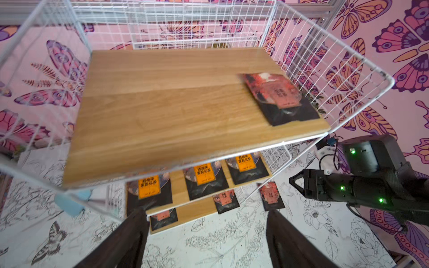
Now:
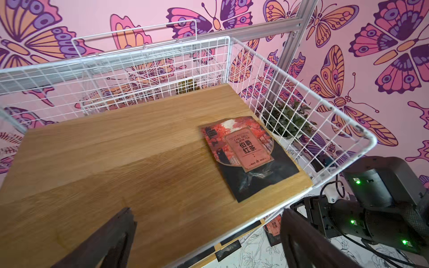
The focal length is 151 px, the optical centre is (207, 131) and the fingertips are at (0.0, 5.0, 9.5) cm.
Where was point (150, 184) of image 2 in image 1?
[202, 104]
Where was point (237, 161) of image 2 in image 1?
[272, 100]
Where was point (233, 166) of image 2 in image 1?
[269, 103]
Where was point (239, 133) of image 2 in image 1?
[274, 83]
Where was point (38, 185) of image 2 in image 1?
[113, 88]
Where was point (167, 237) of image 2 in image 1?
[219, 137]
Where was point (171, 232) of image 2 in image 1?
[221, 135]
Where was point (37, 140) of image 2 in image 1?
[103, 59]
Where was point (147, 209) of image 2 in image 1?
[202, 118]
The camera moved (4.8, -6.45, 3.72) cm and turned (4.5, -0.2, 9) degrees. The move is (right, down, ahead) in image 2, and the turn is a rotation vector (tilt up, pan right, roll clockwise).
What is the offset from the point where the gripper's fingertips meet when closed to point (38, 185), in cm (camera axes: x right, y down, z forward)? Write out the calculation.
In image 1: (113, 88)
Lens distortion: small
With the camera's turn undone = (113, 88) rotated by (-4.5, 0.2, -9) degrees = (111, 115)
Shift in x = 111 - 38 = 73 px
Pixels from centre = 111 - 207 = -96 px
Depth = (focal length × move right - pixels from centre × move ahead) / shift = (151 × 4.8 - (-96) × 3.72) / 73 = (724.8 - (-357.12)) / 73 = 1081.92 / 73 = 14.8 cm
Right of the camera ≈ -16.7 cm
Down from the camera ≈ 5.0 cm
From the fingertips = (right, down, depth) - fingertips = (-16.7, 5.0, 14.8) - (0.0, 5.0, 9.5) = (-16.7, 0.0, 5.3) cm
Between the fingers? no
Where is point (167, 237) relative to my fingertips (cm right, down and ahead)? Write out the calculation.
In image 1: (219, 137)
Lens distortion: small
With the camera's turn undone = (219, 137) rotated by (-4.5, 0.2, -9) degrees = (221, 147)
Shift in y = 147 - 237 = -90 px
Pixels from centre = 147 - 131 = 16 px
Depth = (focal length × move down - pixels from centre × move ahead) / shift = (151 × (-6.45) - 16 × 3.72) / (-90) = (-973.95 - 59.52) / (-90) = -1033.47 / (-90) = 11.5 cm
Right of the camera ≈ -3.0 cm
Down from the camera ≈ 7.7 cm
From the fingertips = (right, down, depth) - fingertips = (-3.0, 7.7, 11.5) - (0.0, 5.0, 9.5) = (-3.0, 2.7, 2.0) cm
Between the fingers? no
